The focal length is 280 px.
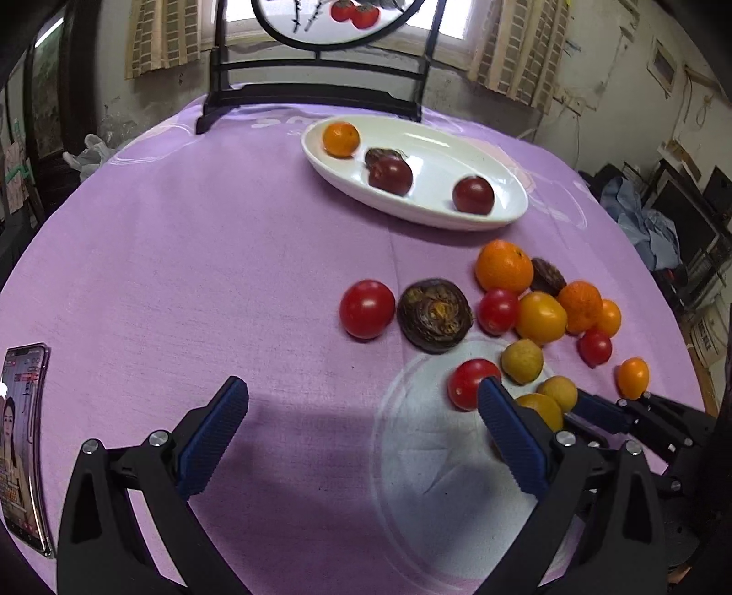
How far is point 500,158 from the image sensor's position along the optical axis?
0.379 meters

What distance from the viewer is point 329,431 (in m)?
0.126

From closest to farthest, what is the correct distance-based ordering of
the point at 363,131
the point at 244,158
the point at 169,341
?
1. the point at 169,341
2. the point at 244,158
3. the point at 363,131

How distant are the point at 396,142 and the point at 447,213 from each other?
0.212 m

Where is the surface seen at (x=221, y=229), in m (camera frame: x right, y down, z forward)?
(-0.109, -0.056, 0.195)

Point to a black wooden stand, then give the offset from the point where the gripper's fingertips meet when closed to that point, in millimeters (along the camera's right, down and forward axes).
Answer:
[316, 92], offset (-74, -379, 235)

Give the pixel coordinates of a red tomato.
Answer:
(467, 382)

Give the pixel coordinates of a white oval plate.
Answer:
(503,215)

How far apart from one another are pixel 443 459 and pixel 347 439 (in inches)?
2.00

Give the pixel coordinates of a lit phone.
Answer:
(25, 440)

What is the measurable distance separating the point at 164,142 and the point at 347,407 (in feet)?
1.396

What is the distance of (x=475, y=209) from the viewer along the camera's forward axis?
23.5 centimetres

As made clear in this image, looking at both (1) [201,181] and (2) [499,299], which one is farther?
(1) [201,181]

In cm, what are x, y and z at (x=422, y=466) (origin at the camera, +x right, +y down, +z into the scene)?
(3.1, 8.2, 12.0)

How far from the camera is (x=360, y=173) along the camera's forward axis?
0.887 ft

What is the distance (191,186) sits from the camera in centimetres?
22.7

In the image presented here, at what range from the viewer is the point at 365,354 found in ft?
0.509

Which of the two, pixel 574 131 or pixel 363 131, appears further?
pixel 574 131

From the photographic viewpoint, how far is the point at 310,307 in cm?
16.8

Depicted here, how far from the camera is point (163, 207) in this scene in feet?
0.661

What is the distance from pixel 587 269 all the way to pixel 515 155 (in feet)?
0.934
